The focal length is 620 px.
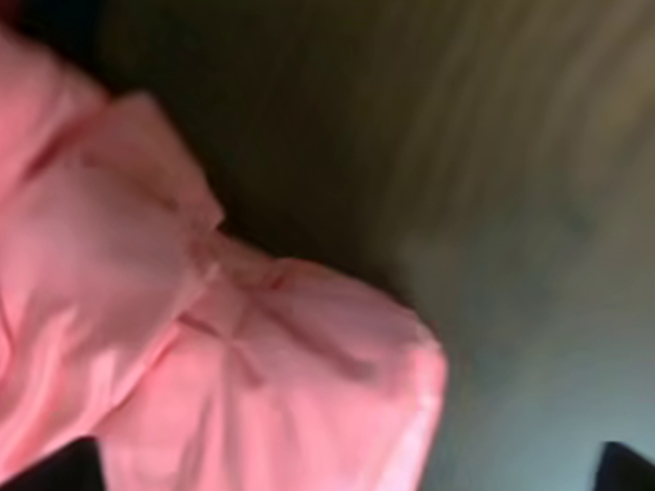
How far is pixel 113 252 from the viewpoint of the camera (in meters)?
0.17

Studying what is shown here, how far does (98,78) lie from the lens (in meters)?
0.20

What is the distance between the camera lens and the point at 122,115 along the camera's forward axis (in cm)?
18.4

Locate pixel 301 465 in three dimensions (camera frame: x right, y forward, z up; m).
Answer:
(-0.006, 0.148, -0.053)

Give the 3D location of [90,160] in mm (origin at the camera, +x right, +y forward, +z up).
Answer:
(-68, 180, 24)

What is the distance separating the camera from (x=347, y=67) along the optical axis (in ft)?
0.62

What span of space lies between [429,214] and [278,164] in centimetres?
4.9

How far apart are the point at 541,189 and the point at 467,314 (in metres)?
0.04

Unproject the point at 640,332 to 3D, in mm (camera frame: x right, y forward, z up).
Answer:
(91, 175, -25)

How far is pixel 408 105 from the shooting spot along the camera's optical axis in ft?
0.61

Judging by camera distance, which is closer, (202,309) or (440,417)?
(202,309)

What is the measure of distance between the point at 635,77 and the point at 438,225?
0.07m

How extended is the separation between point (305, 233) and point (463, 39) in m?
0.07

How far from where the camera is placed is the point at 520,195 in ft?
0.59

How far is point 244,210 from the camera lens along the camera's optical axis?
0.20 meters

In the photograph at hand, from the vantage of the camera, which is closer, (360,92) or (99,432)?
(99,432)

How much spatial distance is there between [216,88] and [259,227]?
4.6cm

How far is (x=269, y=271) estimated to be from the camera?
0.18m

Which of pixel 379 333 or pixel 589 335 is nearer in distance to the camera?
pixel 379 333

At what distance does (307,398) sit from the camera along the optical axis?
14.8cm
